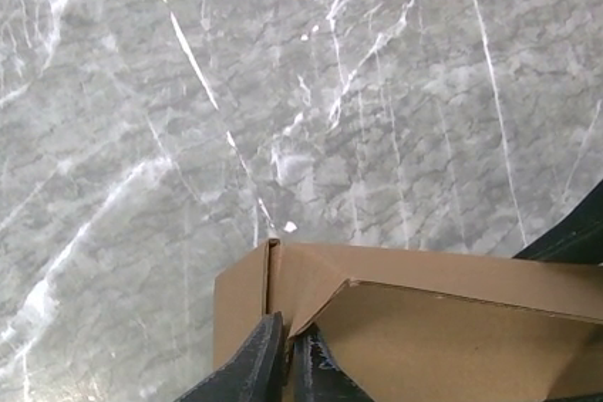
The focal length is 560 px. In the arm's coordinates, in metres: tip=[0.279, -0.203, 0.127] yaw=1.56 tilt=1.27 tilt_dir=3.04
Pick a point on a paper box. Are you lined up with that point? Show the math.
Paper box: at (427, 327)
Where the gripper would land, going straight down: (229, 394)
Offset right in the image: about 0.043 m
Offset up in the image: about 0.006 m
Image right, in the arm's axes = (cos(yaw), sin(yaw)) = (cos(1.56), sin(1.56)) = (0.011, 1.000)
Image up, in the arm's axes = (-sin(yaw), cos(yaw)) = (-1.000, 0.011)
Move = offset right * image right + offset up * image up = 0.043 * (0.011, 1.000) + 0.006 * (-1.000, 0.011) = (-0.006, 0.043) m
Goal = tip + move = (0.279, -0.203) + (-0.006, 0.043) = (0.273, -0.160) m
Distance to move = sqrt((-0.006)^2 + 0.043^2) = 0.043 m
Lined up (within 0.02 m)? 0.043 >= 0.02, so no
